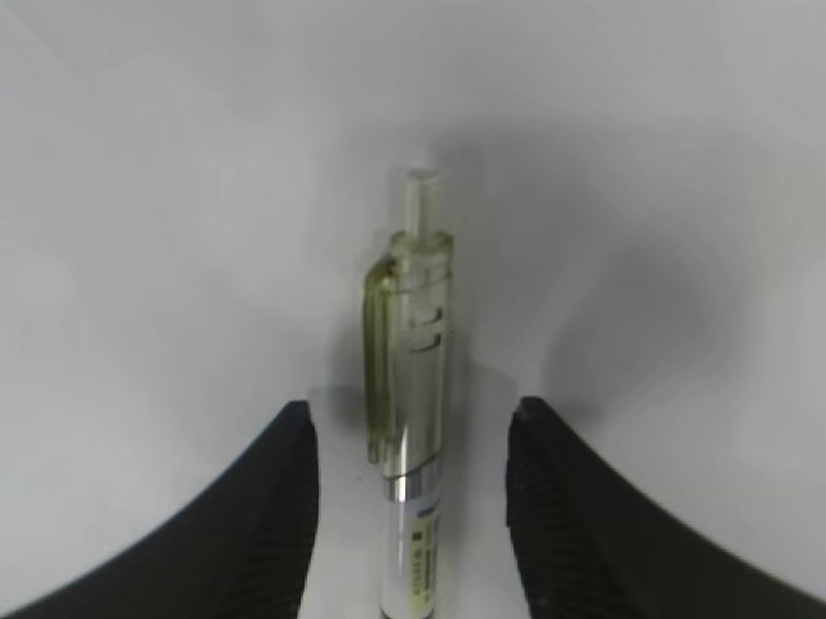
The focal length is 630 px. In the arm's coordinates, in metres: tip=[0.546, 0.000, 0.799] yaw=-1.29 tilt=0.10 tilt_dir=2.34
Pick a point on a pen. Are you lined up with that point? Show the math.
Pen: at (413, 426)
Spot straight below the gripper: (409, 418)
Gap right in the picture ≈ 0.002 m
Gap up in the picture ≈ 0.003 m
Picture right, in the arm's axes = (cos(yaw), sin(yaw)) = (cos(-1.29), sin(-1.29)) = (0.277, -0.961)
Picture up, in the arm's axes = (-sin(yaw), cos(yaw)) = (0.961, 0.277)
Move = gap right × picture right + gap up × picture up = 0.002 × (0.277, -0.961) + 0.003 × (0.961, 0.277) = (0.003, -0.001) m
Goal = tip + move = (0.546, 0.000) + (0.003, -0.001) = (0.549, -0.001) m
Distance to move = √(0.003² + (-0.001)²) = 0.003 m
Lined up (within 0.02 m)? 0.003 < 0.02, so yes
